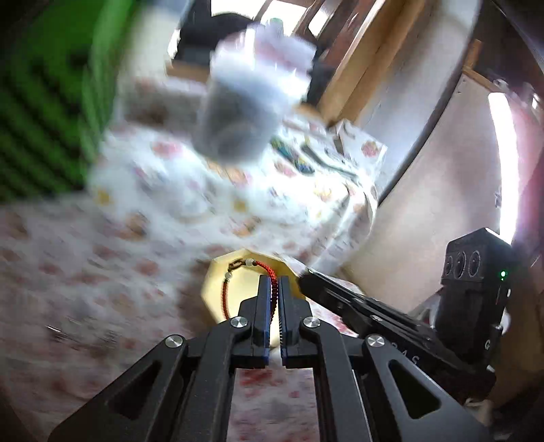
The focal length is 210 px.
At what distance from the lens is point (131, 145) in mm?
148

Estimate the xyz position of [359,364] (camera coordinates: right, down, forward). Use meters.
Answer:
(0.034, 0.052, 0.061)

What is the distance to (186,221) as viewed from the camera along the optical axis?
0.631ft

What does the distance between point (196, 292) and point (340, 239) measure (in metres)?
0.317

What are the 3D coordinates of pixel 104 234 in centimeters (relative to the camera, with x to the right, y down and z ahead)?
(-15.2, 0.6, 14.7)

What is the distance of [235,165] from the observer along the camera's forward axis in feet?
0.630

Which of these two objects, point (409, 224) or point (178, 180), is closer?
point (178, 180)

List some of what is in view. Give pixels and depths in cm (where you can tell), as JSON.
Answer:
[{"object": "red braided bracelet", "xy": [252, 272]}, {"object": "yellow hexagonal box", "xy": [238, 289], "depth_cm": 26.0}]

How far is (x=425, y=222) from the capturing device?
0.291 metres

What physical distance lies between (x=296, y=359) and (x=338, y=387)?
0.022 meters

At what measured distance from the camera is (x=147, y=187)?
14.2 centimetres

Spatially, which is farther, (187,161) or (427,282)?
(427,282)

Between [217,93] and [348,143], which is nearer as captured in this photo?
[217,93]

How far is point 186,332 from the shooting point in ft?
0.639

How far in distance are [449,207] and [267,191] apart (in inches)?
11.89

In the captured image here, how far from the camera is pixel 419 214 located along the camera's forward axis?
30.0cm

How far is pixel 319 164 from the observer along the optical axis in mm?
286

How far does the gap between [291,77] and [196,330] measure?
26.7cm
